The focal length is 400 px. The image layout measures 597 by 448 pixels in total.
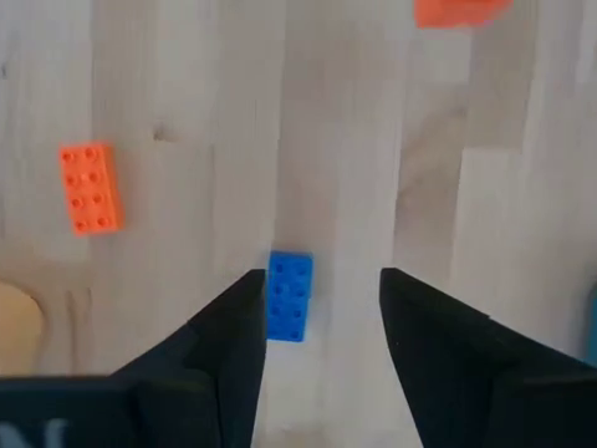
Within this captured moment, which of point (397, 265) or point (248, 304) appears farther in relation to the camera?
point (397, 265)

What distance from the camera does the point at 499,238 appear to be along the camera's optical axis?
326 millimetres

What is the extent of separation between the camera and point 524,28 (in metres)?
0.307

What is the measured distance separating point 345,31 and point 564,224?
229mm

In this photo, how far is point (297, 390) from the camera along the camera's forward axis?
0.331 meters

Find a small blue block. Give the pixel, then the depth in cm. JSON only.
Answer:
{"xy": [287, 295], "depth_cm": 29.9}

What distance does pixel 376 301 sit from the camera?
32.6 centimetres

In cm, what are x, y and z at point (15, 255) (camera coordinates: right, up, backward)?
(-22.0, -2.5, -30.3)

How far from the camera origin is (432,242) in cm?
32.2

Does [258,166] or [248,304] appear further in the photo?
[258,166]

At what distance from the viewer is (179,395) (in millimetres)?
43

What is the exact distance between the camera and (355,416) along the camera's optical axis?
0.337 m

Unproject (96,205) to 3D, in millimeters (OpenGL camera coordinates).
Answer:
(-144, 13, -280)

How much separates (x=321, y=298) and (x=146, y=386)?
0.292 metres

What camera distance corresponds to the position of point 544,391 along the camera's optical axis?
53mm

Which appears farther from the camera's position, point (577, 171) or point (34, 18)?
point (577, 171)

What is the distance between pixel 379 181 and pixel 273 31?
13.7 centimetres

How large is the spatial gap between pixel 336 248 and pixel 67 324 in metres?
0.222
